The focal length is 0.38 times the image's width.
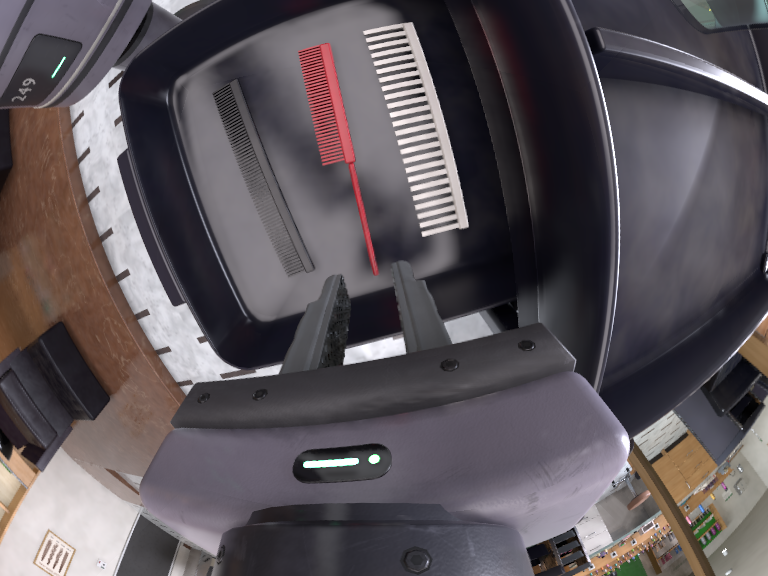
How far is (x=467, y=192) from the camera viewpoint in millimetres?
234

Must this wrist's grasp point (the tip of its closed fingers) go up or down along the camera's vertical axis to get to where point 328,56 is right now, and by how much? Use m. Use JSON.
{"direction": "up", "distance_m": 0.184}

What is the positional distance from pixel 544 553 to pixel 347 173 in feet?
4.955

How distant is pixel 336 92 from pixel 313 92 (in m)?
0.019

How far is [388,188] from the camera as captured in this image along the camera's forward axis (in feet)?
0.756

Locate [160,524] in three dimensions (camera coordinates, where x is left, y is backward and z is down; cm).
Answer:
(357.6, -250.2, 378.4)

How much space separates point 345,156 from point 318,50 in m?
0.100

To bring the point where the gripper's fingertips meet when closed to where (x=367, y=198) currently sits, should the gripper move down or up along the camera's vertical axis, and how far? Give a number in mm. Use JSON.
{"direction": "up", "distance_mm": 73}

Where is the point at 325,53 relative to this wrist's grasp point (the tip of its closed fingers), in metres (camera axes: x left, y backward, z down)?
(0.038, 0.009, -0.187)

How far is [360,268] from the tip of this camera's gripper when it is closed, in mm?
74

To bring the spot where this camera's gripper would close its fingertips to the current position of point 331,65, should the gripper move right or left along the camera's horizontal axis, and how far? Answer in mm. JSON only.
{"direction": "left", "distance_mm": 33}

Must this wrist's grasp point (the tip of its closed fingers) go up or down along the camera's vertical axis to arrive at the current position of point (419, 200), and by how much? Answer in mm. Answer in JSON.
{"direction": "up", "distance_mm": 72}

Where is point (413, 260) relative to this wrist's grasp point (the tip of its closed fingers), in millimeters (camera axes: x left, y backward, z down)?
(-35, -71, -23)

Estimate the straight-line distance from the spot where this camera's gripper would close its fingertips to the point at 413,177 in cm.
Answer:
10.2

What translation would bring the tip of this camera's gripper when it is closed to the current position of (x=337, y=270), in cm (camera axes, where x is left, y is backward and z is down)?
(3.3, -7.2, -1.4)

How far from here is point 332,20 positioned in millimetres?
167

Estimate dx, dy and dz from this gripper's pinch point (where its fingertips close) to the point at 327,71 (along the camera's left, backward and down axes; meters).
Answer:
(0.037, 0.002, -0.171)

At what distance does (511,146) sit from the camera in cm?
11.4

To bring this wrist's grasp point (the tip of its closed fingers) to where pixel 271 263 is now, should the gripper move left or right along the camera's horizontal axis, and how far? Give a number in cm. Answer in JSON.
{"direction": "left", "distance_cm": 9.4}

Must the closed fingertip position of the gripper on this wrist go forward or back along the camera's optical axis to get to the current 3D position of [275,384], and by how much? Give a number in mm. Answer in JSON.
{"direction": "back", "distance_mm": 113}
